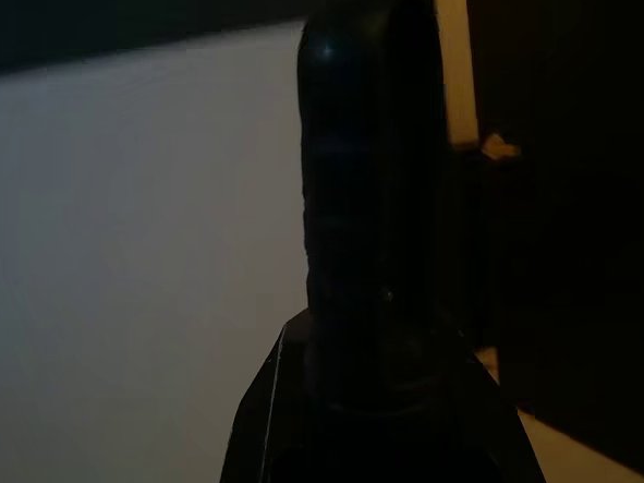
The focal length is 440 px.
How far away does the spot at pixel <439, 403> sit from the point where this was shot?
A: 4.4 cm B: 6.7 cm
Answer: B
What's the camera's distance to the spot at pixel <275, 386>?
A: 31.2 cm B: 15.1 cm C: 7.4 cm
Answer: C
what is distance of the spot at pixel <319, 267> to the camera
A: 6.1 cm B: 9.4 cm C: 14.3 cm D: 21.8 cm
Answer: A
depth from camera for the spot at pixel <267, 435>
A: 12.1 cm B: 6.6 cm
Answer: B
Depth reading at the spot at pixel <289, 446>?
A: 6.4 cm B: 11.6 cm
Answer: A
I'd like the distance from the camera to the spot at pixel <253, 457>.
A: 13.2 cm B: 6.4 cm
Answer: B
How far from the camera would you say the spot at pixel <304, 405> is?
A: 6.9 cm B: 19.9 cm C: 11.7 cm
Answer: A
